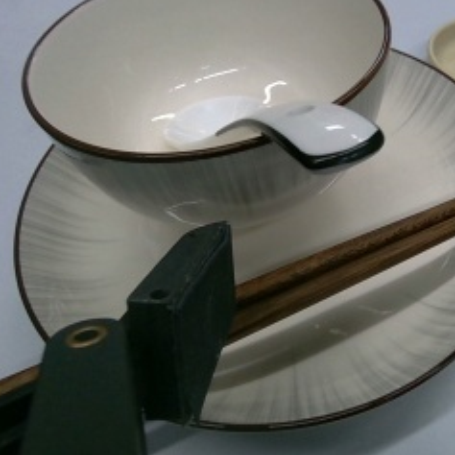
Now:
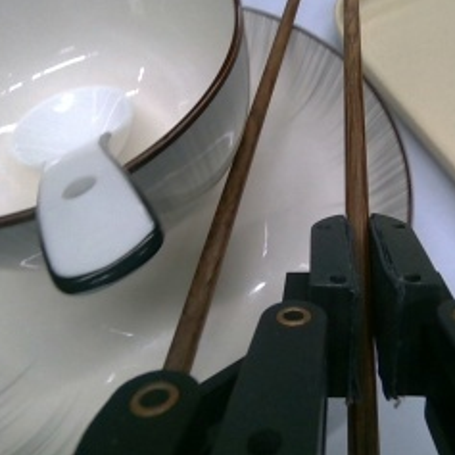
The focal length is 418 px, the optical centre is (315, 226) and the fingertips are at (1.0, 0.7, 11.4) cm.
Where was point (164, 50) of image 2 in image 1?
[301, 69]
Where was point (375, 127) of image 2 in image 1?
out of view
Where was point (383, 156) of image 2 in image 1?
out of view
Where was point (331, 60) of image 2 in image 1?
[436, 78]
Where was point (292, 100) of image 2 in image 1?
[396, 116]
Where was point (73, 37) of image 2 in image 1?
[230, 52]
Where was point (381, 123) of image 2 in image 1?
out of view
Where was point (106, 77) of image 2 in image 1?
[249, 91]
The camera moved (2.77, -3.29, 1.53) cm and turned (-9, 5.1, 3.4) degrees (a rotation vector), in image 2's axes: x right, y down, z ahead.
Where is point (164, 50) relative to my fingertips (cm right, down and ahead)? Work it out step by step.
Match in image 1: (301, 69)
Lens distortion: small
With the camera's turn undone = (301, 69) rotated by (9, -5.1, -3.4) degrees = (249, -11)
Shift in x = 249 - 164 = 85 px
Pixels from centre = 249 - 315 = -66 px
Depth = (focal length * move right - pixels from centre * move ahead) / shift = (418 * 2.77 - (-66) * 1.53) / 85 = (1157.86 - (-100.98)) / 85 = 1258.84 / 85 = 14.8 cm
Right of the camera = (x - centre x) * depth / focal length = (164 - 315) * 14.8 / 418 = -5.3 cm
Down from the camera = (y - centre y) * depth / focal length = (50 - 226) * 14.8 / 418 = -6.2 cm
Offset = (right, down, depth) - fingertips = (-5.3, -6.2, 14.8) - (1.0, 0.7, 11.4) = (-6.3, -6.9, 3.4) cm
Would closing now pinch that exact spot? no
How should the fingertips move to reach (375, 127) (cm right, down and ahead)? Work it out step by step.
Match in image 1: out of view, so can't triangulate
Depth by eye ≈ 15.1 cm
Right of the camera = (x - centre x) * depth / focal length = (375 - 315) * 15.1 / 418 = 2.2 cm
Down from the camera = (y - centre y) * depth / focal length = (127 - 226) * 15.1 / 418 = -3.6 cm
Offset = (right, down, depth) - fingertips = (2.2, -3.6, 15.1) - (1.0, 0.7, 11.4) = (1.2, -4.3, 3.7) cm
Would closing now pinch that exact spot? no
